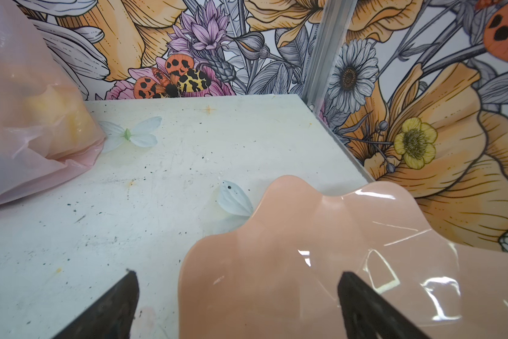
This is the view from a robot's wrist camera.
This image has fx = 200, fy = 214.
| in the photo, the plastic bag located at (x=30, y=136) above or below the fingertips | above |
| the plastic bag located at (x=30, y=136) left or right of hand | left |
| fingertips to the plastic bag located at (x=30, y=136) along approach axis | 5.4 inches |
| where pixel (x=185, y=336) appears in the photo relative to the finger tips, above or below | below |
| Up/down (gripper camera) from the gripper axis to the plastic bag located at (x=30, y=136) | up |
